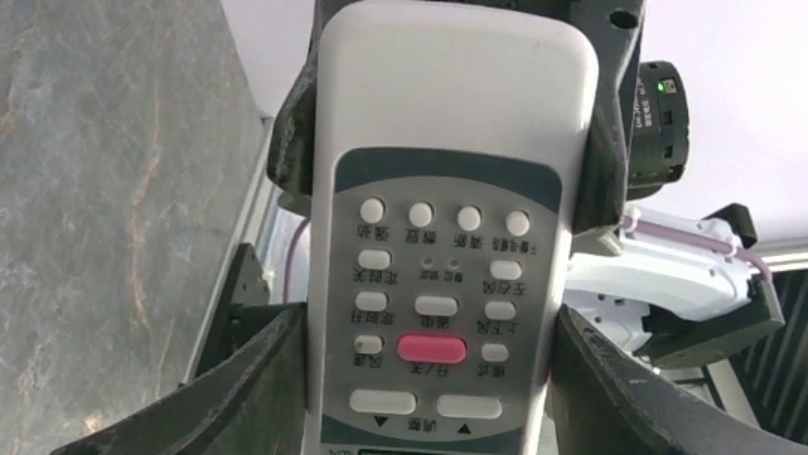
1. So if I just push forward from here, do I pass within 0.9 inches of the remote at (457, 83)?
No
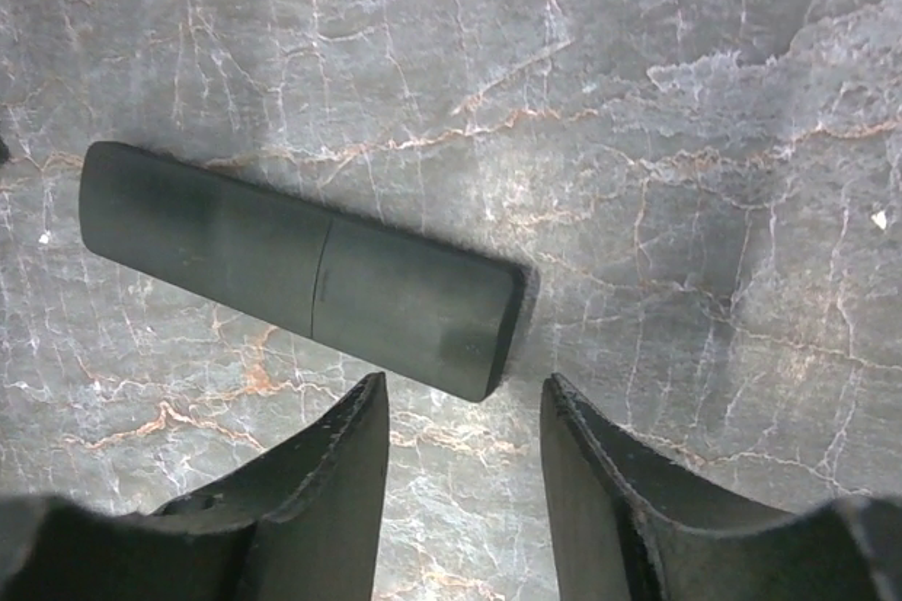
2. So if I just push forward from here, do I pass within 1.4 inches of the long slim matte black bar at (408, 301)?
Yes
